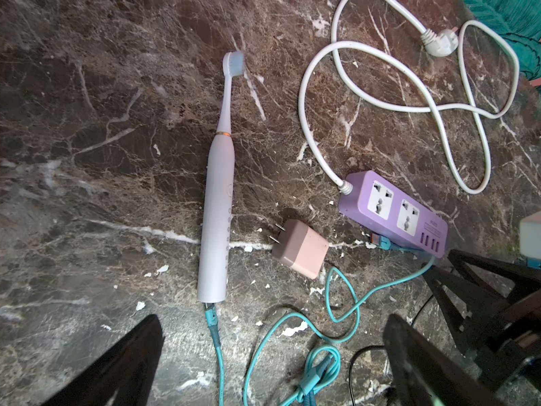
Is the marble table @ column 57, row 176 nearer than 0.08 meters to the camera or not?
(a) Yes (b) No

(b)

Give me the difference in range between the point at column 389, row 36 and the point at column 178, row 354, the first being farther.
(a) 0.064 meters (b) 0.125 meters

(b)

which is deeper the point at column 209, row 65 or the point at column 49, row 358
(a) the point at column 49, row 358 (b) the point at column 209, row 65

(b)

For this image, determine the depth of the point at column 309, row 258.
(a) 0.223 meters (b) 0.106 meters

(a)

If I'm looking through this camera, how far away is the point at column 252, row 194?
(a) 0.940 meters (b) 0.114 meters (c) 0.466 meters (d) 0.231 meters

(d)

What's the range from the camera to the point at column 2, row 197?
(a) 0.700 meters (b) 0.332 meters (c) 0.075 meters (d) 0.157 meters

(d)

